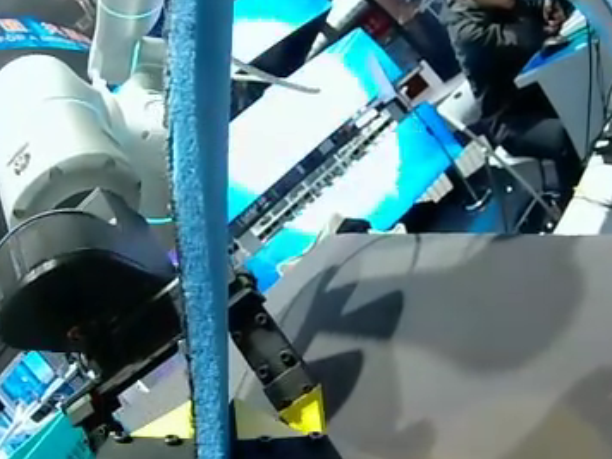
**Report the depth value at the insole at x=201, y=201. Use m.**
The depth is 0.055 m.

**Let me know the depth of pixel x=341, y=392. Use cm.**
I'd estimate 31.5 cm.

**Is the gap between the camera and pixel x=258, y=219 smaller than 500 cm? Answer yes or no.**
yes

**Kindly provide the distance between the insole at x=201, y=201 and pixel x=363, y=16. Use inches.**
Best guess: 249.2 in.

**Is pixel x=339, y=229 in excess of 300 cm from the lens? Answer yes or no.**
no

